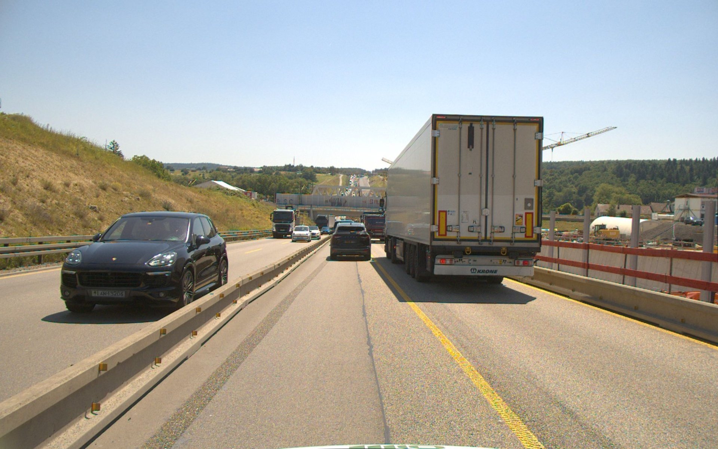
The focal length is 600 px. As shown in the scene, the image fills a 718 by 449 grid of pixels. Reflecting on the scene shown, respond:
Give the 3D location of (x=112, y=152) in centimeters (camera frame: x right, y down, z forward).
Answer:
(-2515, -653, 6016)

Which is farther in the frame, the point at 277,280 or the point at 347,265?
the point at 347,265

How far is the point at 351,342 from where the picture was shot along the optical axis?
7.83m

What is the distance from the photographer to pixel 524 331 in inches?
353

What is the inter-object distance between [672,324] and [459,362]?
4.74m

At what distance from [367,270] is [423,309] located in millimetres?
9356

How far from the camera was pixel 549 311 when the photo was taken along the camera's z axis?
437 inches

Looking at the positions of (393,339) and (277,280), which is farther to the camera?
(277,280)

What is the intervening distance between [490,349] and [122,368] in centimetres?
456

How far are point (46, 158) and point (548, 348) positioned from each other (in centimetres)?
4298

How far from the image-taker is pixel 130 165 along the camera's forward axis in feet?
208

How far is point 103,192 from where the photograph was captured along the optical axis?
45.1 metres

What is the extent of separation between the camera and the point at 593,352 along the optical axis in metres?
7.39

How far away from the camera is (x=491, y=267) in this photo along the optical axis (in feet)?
44.8

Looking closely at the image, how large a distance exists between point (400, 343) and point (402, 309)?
3.21 m

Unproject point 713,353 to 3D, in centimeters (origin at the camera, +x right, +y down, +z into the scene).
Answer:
(440, 159, 761)

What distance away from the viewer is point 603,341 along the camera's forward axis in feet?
27.1

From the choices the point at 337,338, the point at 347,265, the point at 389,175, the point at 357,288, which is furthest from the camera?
the point at 389,175

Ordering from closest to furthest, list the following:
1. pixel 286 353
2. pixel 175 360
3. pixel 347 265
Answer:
1. pixel 175 360
2. pixel 286 353
3. pixel 347 265

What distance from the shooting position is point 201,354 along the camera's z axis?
6906 millimetres

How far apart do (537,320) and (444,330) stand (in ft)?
6.68

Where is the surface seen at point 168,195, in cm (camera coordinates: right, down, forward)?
(-2071, -251, 6377)
